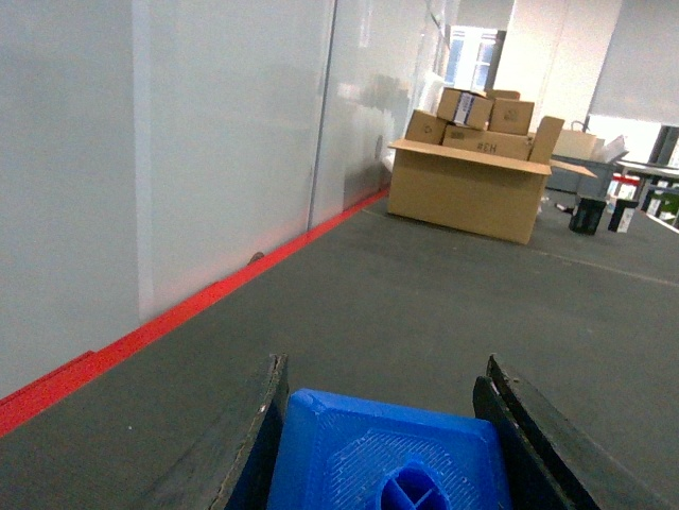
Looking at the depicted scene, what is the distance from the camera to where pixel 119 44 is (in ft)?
1.643

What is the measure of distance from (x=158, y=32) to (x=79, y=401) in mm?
457

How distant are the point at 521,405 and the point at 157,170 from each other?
62.1 cm

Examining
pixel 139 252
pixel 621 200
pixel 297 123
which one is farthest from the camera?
pixel 621 200

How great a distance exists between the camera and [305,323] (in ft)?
2.242

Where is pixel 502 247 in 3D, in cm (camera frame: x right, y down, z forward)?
(46.8, -5.1, 126.9)

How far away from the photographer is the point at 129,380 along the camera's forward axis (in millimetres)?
497

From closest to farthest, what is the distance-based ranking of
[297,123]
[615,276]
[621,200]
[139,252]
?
[139,252]
[297,123]
[615,276]
[621,200]

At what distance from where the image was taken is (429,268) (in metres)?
1.008

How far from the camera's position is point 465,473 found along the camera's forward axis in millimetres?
72

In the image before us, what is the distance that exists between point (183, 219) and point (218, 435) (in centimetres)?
65.3

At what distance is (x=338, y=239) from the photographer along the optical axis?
1122 millimetres

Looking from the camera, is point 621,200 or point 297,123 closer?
point 297,123

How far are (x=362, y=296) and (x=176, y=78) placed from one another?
0.470 m

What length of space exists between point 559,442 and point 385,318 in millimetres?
672

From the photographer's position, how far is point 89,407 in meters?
0.448

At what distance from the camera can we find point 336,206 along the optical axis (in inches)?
53.63

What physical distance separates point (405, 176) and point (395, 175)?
0.125 feet

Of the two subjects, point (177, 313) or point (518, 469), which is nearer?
point (518, 469)

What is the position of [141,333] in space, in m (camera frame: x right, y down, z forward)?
(-0.290, 0.098, 0.602)

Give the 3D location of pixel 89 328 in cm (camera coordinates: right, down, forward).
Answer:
(-32.8, 8.3, 54.2)

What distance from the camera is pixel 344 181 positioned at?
137.8 centimetres

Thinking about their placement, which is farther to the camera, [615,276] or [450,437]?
[615,276]
